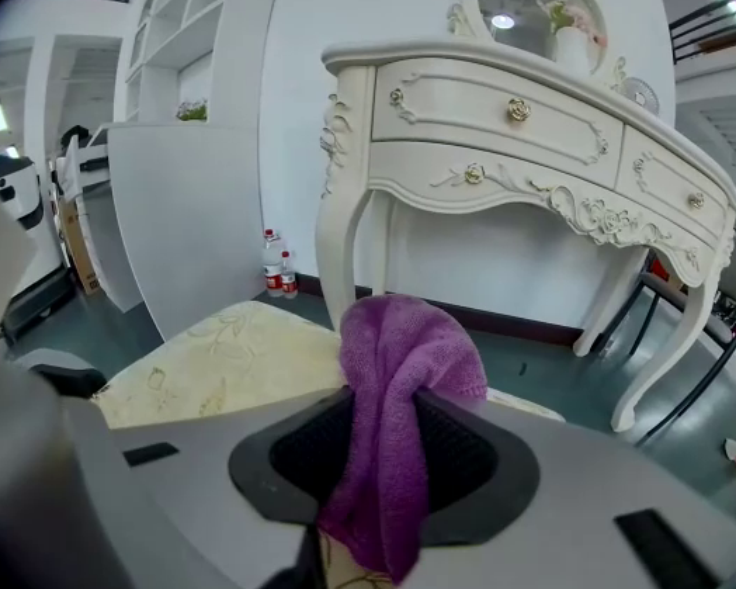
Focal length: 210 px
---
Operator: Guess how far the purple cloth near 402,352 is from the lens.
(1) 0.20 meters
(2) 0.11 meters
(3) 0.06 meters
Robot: (2) 0.11 meters
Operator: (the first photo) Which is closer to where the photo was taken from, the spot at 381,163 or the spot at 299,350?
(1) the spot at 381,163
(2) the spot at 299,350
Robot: (2) the spot at 299,350
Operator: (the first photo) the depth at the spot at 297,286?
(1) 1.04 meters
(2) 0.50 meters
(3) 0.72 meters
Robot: (1) 1.04 meters
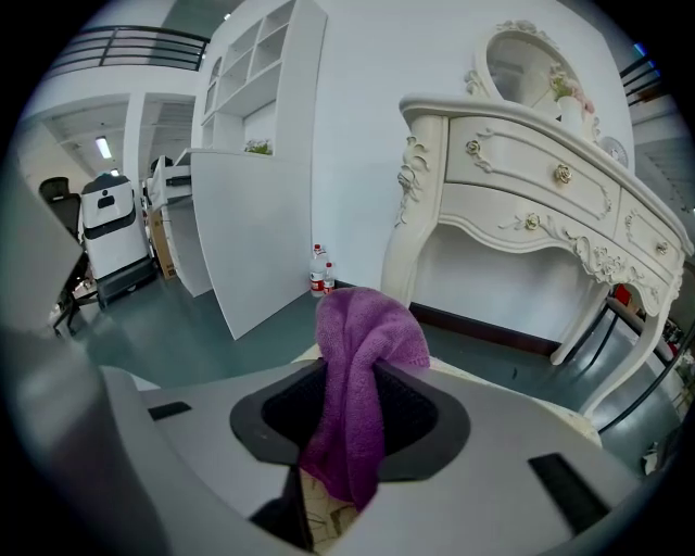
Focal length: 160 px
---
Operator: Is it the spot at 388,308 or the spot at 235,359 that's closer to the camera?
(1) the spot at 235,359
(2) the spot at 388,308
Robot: (2) the spot at 388,308
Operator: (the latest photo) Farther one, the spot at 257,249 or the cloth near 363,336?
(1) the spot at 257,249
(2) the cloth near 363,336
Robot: (1) the spot at 257,249
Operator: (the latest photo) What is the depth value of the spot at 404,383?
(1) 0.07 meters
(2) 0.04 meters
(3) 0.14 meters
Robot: (1) 0.07 meters
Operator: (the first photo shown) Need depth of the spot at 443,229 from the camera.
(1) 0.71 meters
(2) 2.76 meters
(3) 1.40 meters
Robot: (1) 0.71 meters
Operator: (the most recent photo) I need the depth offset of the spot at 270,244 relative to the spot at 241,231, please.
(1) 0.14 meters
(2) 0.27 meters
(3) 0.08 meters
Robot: (1) 0.14 meters
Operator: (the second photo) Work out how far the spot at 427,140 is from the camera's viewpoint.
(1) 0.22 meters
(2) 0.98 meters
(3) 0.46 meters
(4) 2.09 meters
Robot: (1) 0.22 meters
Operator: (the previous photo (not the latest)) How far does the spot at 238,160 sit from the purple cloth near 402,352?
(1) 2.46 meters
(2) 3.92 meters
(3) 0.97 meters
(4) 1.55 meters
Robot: (3) 0.97 meters
